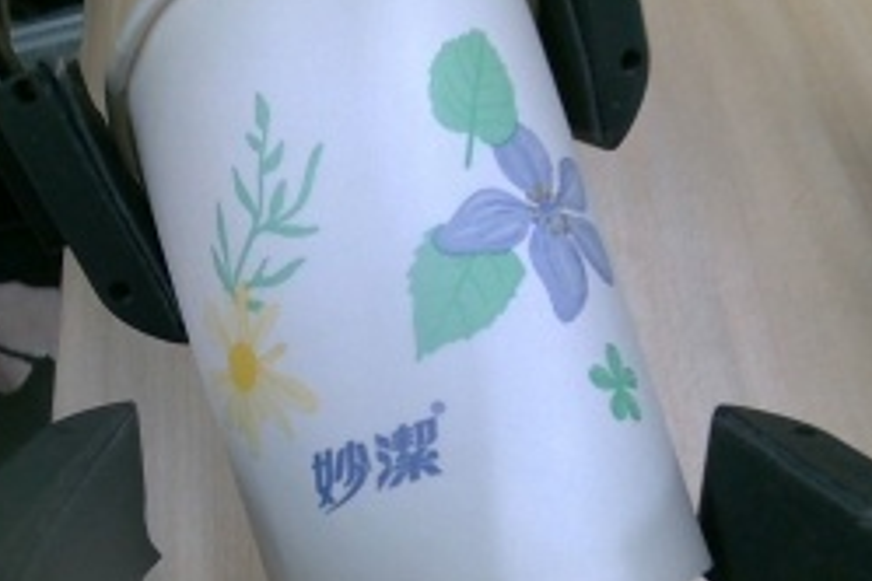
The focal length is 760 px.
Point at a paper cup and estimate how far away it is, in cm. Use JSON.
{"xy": [418, 355], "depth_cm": 7.7}
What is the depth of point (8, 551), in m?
0.064
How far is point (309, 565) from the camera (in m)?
0.083
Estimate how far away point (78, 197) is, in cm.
9.6
